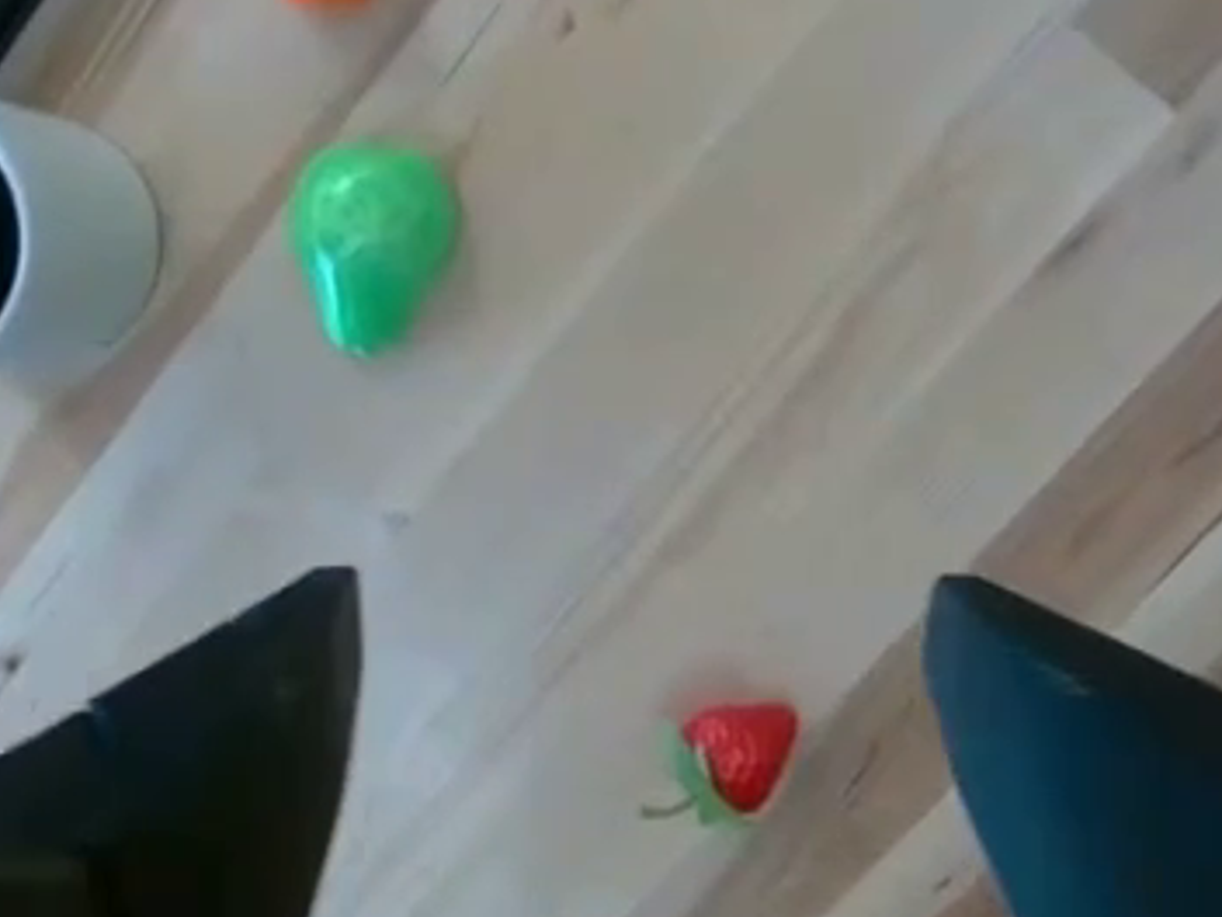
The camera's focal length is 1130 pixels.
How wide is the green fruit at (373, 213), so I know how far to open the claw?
4.7 cm

